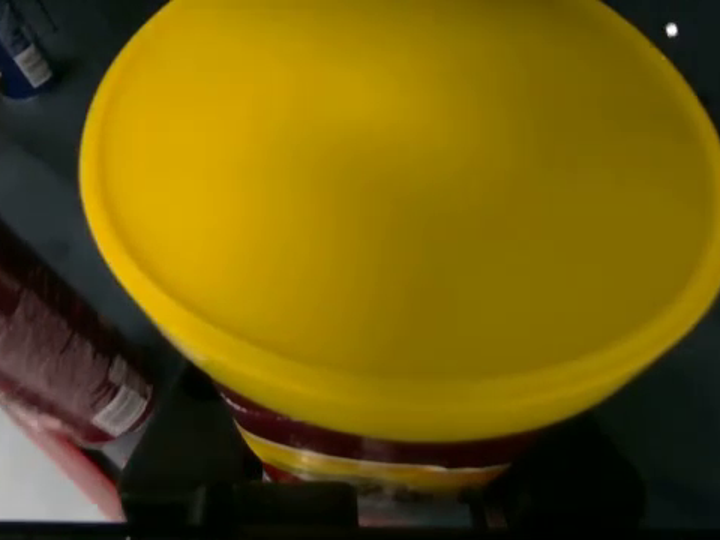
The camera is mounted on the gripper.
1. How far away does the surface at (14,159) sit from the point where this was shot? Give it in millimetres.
429 millimetres
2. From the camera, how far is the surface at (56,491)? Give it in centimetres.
29.2 centimetres
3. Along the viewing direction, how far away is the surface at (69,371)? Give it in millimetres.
220 millimetres
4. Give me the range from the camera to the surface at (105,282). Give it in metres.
0.350 metres
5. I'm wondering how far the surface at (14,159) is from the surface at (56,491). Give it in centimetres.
30.9 centimetres
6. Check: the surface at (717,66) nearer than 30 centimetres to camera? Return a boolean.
true
